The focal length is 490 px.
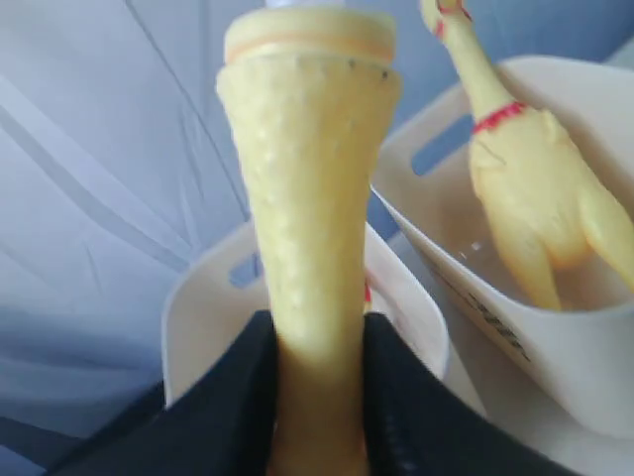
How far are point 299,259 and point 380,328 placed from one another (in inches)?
0.95

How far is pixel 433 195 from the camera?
45.6 cm

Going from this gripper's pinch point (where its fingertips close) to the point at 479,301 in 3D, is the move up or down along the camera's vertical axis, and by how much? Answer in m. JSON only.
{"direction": "down", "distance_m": 0.023}

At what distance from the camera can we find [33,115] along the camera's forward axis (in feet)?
1.599

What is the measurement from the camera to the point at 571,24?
64.8 cm

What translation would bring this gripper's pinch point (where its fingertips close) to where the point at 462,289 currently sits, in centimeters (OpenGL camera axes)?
(9.9, -1.8, -21.8)

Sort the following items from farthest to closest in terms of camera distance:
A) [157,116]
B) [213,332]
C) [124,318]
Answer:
[124,318]
[157,116]
[213,332]

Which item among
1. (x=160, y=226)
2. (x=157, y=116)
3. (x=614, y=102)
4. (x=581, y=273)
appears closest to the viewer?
(x=614, y=102)

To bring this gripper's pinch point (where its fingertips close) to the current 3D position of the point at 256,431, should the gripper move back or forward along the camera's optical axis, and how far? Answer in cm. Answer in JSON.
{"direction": "back", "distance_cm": 3.3}

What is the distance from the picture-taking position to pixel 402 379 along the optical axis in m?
0.086

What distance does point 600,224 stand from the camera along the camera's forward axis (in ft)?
1.094

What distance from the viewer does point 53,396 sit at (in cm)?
76.6

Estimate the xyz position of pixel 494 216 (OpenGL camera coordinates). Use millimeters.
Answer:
(138, 0, -379)

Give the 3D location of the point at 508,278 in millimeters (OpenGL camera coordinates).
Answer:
(170, -54, -433)

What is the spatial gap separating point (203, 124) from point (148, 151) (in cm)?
6.7

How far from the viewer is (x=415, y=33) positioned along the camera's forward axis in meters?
0.596

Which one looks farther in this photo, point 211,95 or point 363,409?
point 211,95

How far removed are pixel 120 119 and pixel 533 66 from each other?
39.8cm

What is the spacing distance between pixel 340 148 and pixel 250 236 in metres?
0.349

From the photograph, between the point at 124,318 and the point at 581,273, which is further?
the point at 124,318

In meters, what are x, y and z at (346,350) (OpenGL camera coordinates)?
(0.007, -0.029, -0.105)

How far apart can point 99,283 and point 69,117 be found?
210 millimetres

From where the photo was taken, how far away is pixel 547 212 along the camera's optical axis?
1.144ft

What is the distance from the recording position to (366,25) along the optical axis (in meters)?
0.094

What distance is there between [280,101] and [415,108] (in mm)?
585

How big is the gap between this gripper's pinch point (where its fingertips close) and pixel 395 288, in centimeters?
25.3

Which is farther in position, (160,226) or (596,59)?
(596,59)
